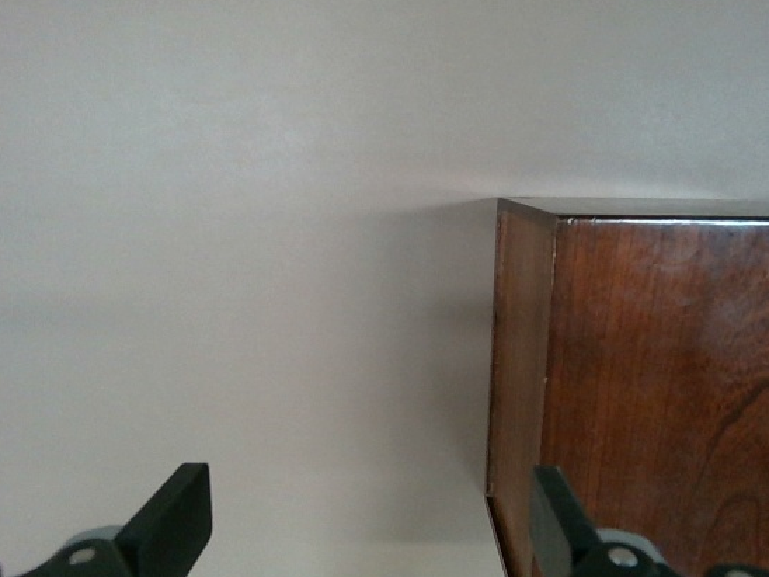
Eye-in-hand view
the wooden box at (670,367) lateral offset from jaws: Right: 7.6 inches
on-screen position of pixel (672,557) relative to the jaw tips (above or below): Below
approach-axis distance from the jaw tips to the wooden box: 8.3 inches
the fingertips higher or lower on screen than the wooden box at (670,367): Lower
